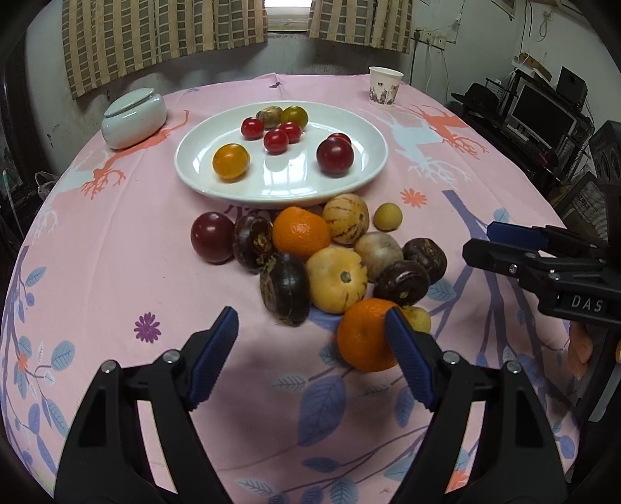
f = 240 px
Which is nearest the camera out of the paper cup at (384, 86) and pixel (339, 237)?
pixel (339, 237)
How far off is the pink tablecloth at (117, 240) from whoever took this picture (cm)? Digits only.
18.9
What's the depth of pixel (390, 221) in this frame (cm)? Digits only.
21.0
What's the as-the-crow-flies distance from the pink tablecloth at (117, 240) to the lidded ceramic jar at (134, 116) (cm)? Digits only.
25.2
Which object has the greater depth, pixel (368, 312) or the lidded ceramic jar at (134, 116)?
lidded ceramic jar at (134, 116)
